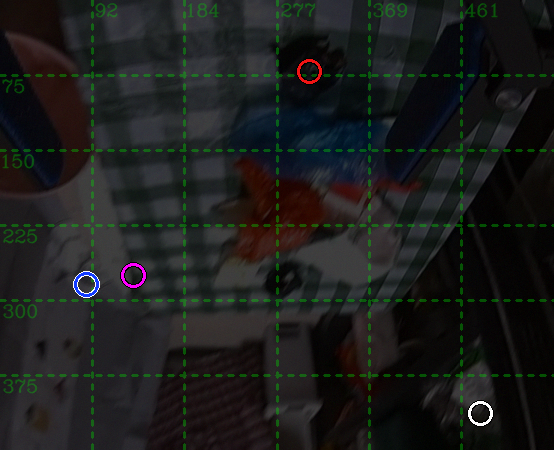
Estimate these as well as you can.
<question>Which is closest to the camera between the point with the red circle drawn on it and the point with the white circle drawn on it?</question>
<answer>point with the red circle drawn on it</answer>
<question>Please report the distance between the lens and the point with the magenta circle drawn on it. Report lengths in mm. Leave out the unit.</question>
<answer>572</answer>
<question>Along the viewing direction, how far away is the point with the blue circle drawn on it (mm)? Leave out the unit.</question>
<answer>1062</answer>
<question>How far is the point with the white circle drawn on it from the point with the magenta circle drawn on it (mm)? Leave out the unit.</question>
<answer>619</answer>
